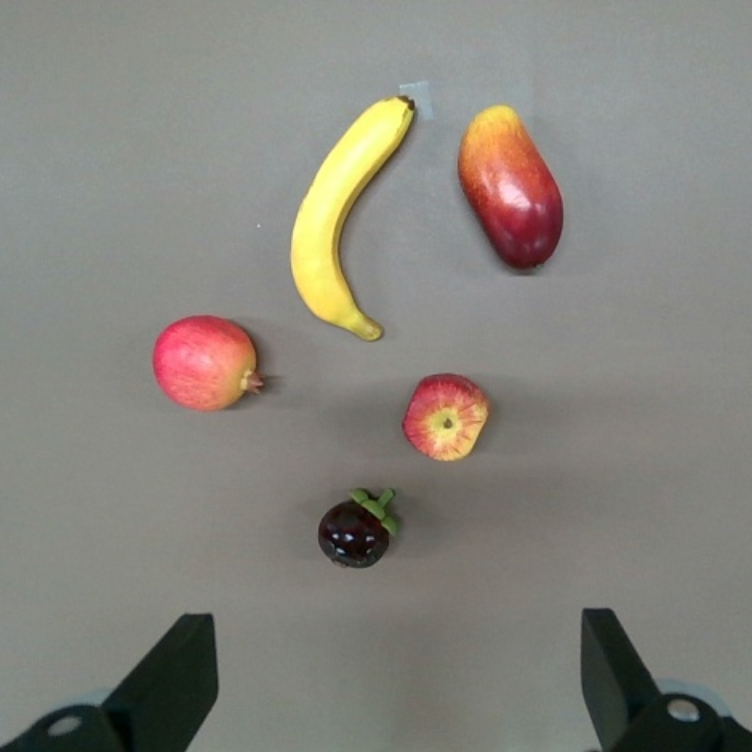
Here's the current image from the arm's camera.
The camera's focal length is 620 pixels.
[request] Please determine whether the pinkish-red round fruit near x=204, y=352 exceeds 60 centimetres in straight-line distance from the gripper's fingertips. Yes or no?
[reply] no
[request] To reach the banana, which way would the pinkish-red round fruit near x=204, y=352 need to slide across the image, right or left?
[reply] right
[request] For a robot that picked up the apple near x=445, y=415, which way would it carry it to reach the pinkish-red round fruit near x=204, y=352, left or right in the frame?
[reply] left
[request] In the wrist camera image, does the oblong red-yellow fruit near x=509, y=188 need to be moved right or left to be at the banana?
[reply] left
